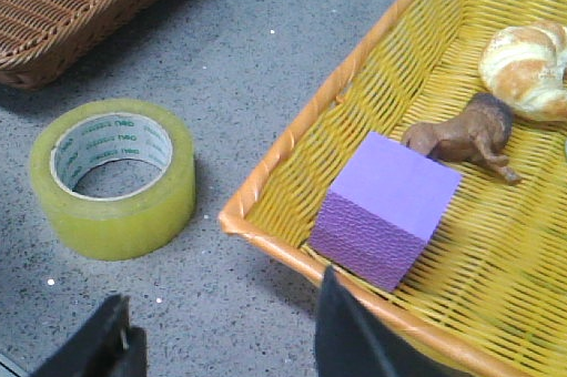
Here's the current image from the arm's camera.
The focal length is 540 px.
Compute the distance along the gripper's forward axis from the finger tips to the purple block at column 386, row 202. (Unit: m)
0.185 metres
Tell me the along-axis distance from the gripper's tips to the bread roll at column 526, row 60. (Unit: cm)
32.4 centimetres
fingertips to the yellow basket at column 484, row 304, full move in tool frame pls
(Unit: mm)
Right 160 millimetres, down 118 millimetres and forward 193 millimetres
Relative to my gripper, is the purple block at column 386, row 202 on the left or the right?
Right
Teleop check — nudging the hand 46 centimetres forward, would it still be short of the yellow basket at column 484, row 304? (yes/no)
No
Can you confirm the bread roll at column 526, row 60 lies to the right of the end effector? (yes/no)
Yes
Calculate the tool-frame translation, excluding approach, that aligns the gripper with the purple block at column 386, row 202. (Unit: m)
Right 0.091 metres and down 0.048 metres
